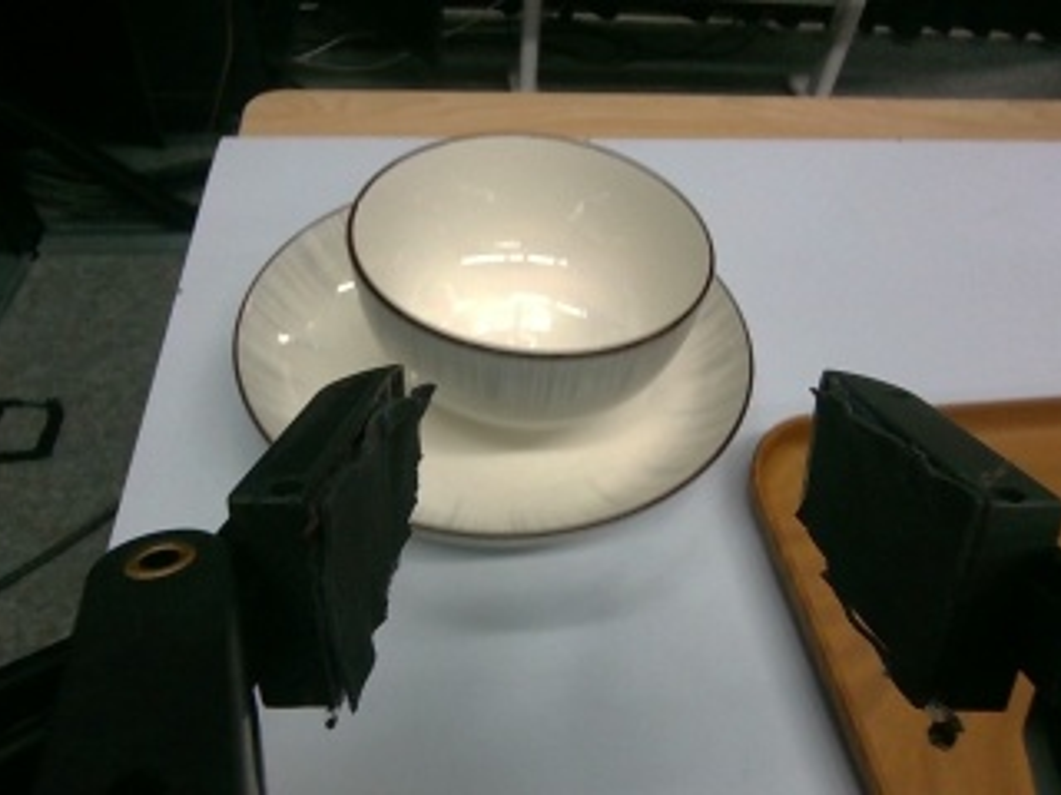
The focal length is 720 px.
estimated width of the bowl - 11.0 cm.
nearer the camera, the saucer or the bowl - The saucer.
range the bowl @ (532, 253) to the saucer @ (522, 485) - 9.6 cm.
